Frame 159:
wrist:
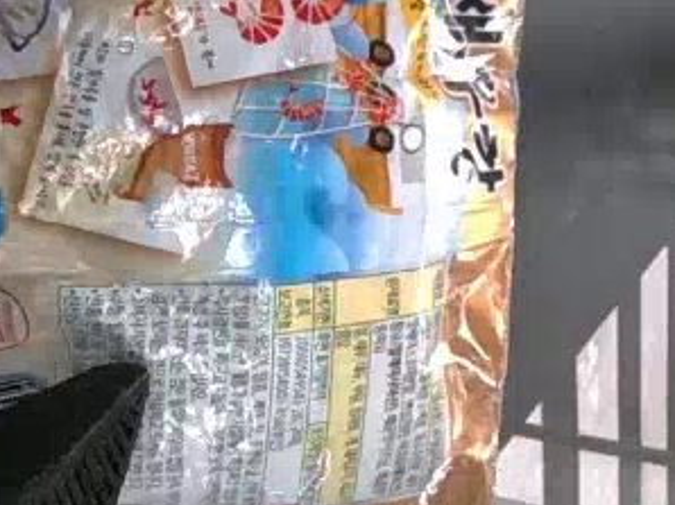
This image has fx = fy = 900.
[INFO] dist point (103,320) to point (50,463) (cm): 4.5
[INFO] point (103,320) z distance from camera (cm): 18.0
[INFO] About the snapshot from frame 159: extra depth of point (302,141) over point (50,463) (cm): 4.6
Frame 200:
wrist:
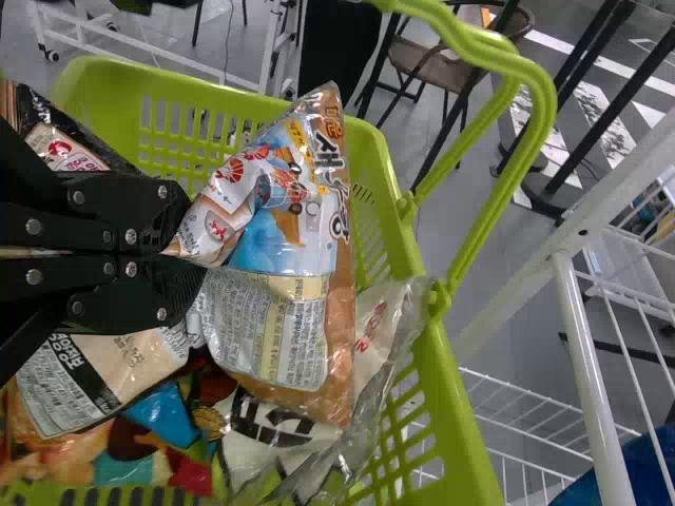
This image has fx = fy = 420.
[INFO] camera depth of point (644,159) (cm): 21.6
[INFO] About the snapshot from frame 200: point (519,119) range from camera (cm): 257.9
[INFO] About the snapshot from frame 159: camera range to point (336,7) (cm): 18.6
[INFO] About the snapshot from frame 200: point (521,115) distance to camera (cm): 262.1
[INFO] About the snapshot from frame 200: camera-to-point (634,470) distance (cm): 28.4
